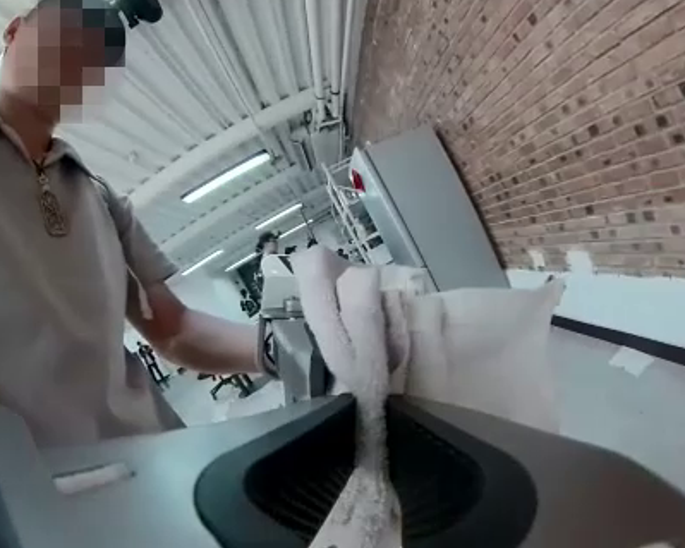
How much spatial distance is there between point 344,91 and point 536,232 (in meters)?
2.338

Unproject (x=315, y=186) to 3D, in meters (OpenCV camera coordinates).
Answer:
(-0.502, -1.543, 4.476)

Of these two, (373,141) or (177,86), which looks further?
(373,141)

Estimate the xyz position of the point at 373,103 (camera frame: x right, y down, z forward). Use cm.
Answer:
(27.0, -166.9, 226.4)

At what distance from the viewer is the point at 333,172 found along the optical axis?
2.799 m

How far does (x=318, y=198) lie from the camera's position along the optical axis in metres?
4.484

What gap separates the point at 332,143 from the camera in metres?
3.621

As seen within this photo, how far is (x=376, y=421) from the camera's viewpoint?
0.099 m

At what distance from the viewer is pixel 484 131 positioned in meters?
1.155

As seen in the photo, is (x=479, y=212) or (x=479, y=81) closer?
(x=479, y=81)

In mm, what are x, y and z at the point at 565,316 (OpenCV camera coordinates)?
(1241, 251, 1140)

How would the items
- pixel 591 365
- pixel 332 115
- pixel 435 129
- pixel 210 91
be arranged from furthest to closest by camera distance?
1. pixel 332 115
2. pixel 210 91
3. pixel 435 129
4. pixel 591 365

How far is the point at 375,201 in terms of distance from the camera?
5.463ft

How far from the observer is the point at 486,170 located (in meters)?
1.320

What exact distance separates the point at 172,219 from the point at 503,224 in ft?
14.970

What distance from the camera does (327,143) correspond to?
140.58 inches

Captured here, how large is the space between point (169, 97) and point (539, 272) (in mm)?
3208

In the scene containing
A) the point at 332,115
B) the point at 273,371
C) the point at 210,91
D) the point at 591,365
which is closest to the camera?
the point at 273,371

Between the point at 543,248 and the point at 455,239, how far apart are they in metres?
0.535

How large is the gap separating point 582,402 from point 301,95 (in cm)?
349.0

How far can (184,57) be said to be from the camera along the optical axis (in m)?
1.541

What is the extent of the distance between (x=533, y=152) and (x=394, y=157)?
80.4cm

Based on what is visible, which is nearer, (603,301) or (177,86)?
(603,301)
